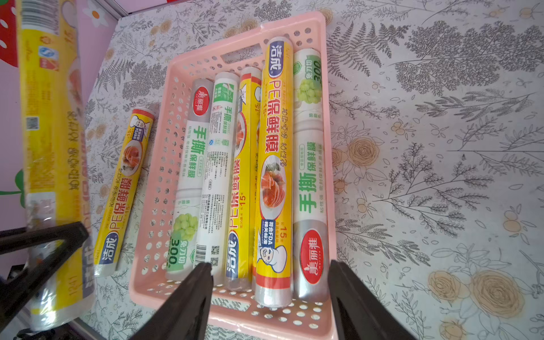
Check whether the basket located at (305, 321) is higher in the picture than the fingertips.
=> No.
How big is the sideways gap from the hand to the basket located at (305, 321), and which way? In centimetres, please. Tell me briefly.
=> Best guess: 3.4 centimetres right.
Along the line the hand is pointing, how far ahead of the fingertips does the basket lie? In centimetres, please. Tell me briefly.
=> About 4.0 centimetres along the axis.
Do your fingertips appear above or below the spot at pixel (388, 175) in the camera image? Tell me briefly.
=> In the camera image, the fingertips are below the spot at pixel (388, 175).
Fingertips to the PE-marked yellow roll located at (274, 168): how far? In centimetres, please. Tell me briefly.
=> About 13.3 centimetres straight-line.
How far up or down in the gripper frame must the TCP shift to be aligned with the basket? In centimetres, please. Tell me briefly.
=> 11.9 centimetres down.
